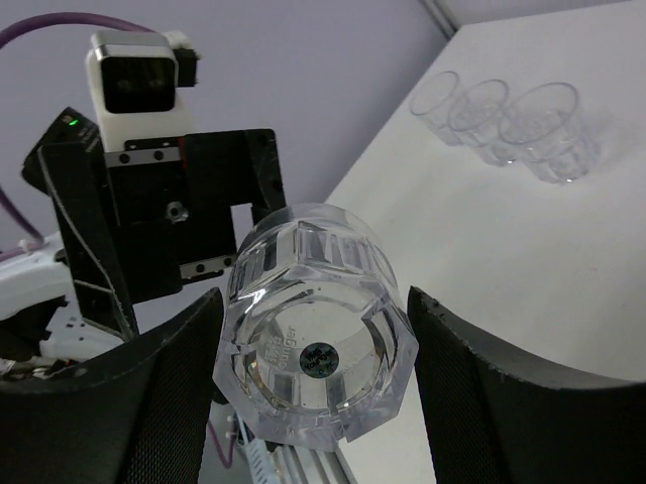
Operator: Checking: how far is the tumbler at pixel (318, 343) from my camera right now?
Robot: About 13.0 cm.
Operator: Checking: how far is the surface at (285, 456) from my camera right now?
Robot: About 55.2 cm.
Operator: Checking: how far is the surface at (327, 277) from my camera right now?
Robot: About 12.0 cm.
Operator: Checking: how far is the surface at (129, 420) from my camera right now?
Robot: About 7.5 cm.
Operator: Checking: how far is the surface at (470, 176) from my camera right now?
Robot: About 56.9 cm.
